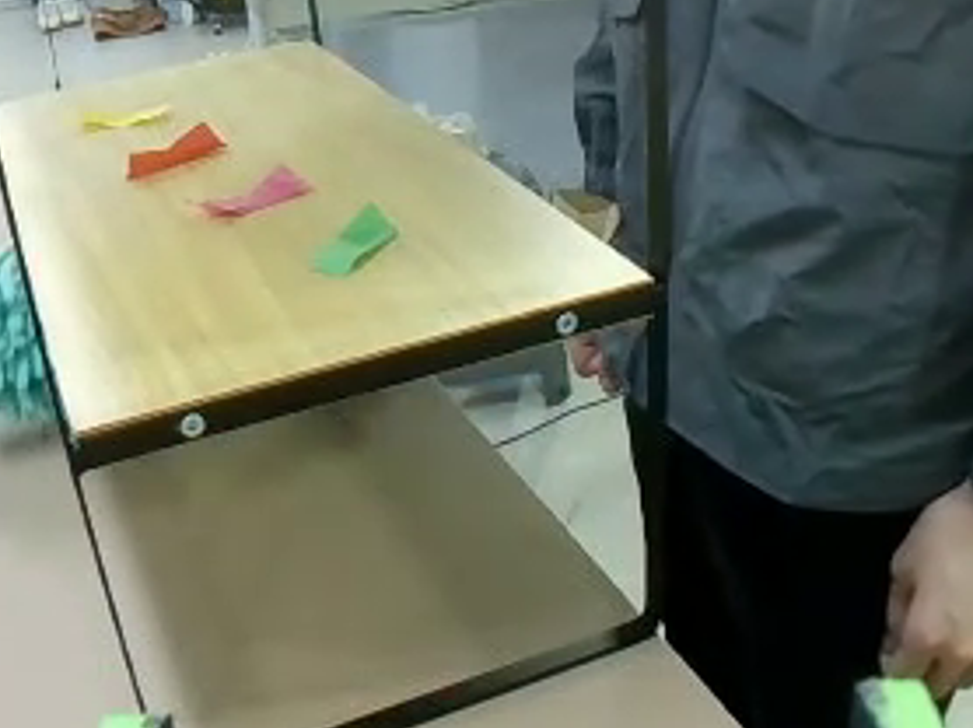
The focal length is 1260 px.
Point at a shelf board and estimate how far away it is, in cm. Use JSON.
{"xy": [194, 327], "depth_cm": 42.7}
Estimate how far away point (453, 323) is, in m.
0.416
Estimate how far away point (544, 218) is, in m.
0.490
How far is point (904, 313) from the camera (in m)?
0.545
